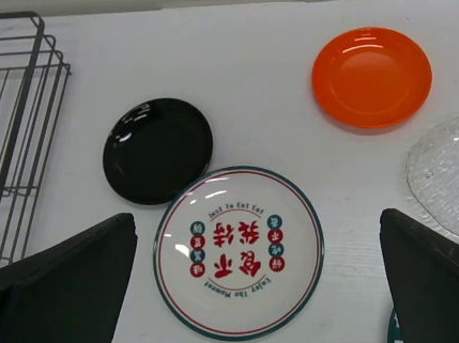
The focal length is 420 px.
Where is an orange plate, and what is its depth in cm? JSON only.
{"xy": [370, 72], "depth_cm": 56.1}
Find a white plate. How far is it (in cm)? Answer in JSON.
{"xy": [240, 250], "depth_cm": 50.1}
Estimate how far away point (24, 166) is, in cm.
59.1
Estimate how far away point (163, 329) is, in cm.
48.4
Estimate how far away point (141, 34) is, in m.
0.65
